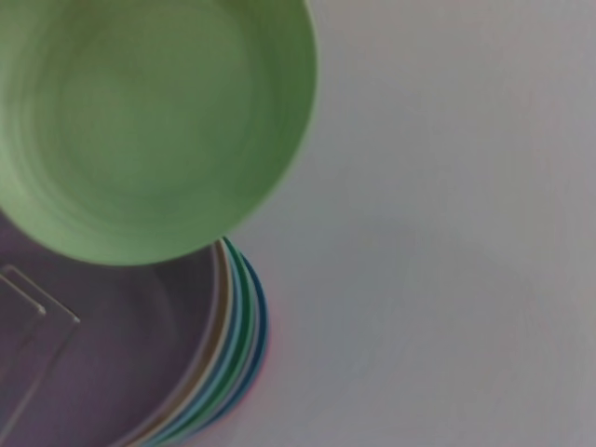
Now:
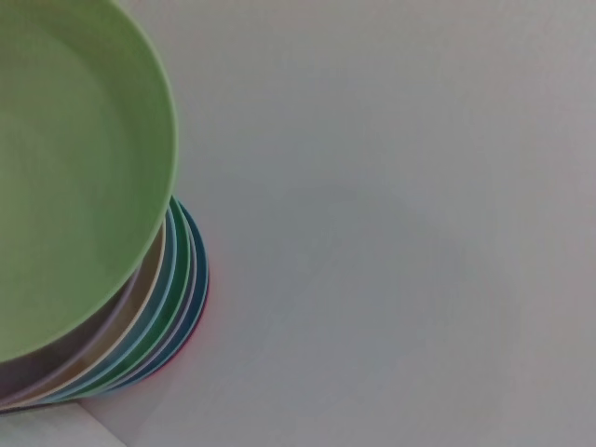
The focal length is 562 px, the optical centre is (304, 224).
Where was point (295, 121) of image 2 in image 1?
[343, 162]
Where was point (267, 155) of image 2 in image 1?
[317, 197]
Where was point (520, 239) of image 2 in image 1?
[580, 266]
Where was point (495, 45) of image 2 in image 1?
[539, 73]
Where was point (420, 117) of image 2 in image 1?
[467, 150]
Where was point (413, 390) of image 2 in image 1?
[481, 427]
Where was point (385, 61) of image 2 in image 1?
[427, 98]
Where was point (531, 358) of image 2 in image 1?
out of view
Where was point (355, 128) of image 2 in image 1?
[402, 164]
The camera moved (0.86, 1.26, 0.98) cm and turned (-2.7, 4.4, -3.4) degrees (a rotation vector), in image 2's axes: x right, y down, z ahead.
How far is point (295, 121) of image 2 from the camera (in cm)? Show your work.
In image 1: (343, 162)
Lens distortion: small
Without the rotation = (343, 162) rotated by (2.7, -4.4, 3.4) degrees = (304, 136)
Shift in y = 136 - 121 = 15 px
Pixels from centre = 136 - 224 = -88 px
Depth = (focal length * move down - pixels from centre * move ahead) / shift = (562 * 1.26 - (-88) * 0.98) / 15 = (708.12 - (-86.24)) / 15 = 794.36 / 15 = 53.0 cm
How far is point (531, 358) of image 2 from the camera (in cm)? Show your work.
In image 1: out of view, so can't triangulate
Depth by eye ≈ 48.8 cm
